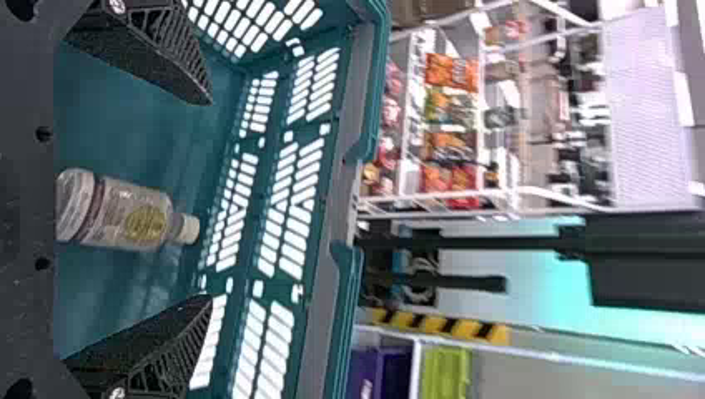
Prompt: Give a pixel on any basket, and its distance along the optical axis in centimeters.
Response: [140, 138], 40.3 centimetres

